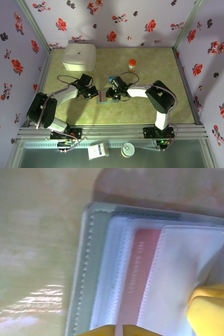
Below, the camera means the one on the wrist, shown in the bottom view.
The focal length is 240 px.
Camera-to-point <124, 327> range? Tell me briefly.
Close to 86 millimetres.
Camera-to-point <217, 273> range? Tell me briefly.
Close to 160 millimetres.
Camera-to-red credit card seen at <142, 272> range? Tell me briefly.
Close to 122 millimetres.
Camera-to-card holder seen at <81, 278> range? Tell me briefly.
Close to 111 millimetres.
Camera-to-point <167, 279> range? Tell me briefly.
Close to 133 millimetres.
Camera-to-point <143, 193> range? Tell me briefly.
Close to 117 millimetres.
